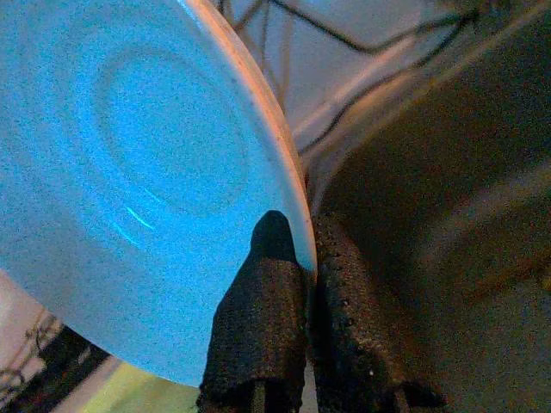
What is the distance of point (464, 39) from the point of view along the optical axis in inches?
15.53

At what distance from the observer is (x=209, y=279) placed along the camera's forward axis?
6.01 inches

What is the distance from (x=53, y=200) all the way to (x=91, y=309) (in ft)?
0.178

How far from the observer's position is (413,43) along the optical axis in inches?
17.36

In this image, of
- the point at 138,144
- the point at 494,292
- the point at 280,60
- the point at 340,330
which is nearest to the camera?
the point at 340,330

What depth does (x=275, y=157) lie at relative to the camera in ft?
0.219

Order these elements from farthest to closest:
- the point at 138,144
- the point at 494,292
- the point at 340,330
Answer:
the point at 494,292
the point at 138,144
the point at 340,330

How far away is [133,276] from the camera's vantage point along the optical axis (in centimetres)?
16.6

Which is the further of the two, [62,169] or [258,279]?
[62,169]

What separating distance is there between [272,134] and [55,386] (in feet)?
2.073

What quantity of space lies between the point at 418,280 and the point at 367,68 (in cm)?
28.7

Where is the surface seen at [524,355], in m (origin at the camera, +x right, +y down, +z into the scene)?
(0.240, 0.148, 0.332)

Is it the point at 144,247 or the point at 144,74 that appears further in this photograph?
the point at 144,247

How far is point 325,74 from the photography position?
0.487 m

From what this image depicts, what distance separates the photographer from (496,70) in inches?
14.55

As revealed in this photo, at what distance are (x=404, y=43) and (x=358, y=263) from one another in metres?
0.458

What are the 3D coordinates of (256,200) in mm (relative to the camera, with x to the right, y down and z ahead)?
(-7, -1, 123)

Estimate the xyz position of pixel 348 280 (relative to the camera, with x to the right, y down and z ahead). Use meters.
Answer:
(0.014, 0.015, 0.067)

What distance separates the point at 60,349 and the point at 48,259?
456 millimetres

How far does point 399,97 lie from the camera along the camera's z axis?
1.413ft

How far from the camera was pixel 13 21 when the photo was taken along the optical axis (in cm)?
11.3

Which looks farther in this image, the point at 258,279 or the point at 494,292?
the point at 494,292

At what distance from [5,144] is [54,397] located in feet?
1.766
